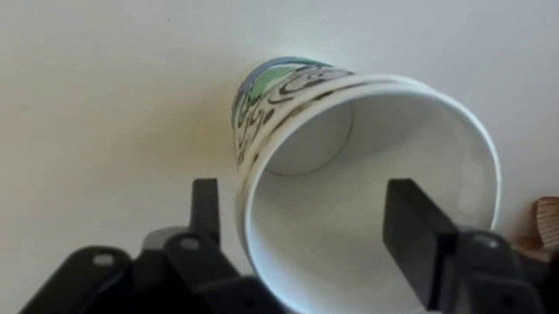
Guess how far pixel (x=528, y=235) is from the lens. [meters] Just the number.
0.375
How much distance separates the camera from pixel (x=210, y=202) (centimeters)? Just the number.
14.8
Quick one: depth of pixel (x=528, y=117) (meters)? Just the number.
0.341
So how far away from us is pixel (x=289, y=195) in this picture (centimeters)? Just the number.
29.9
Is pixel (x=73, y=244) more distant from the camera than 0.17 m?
yes
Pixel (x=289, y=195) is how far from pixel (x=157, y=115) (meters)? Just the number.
0.083
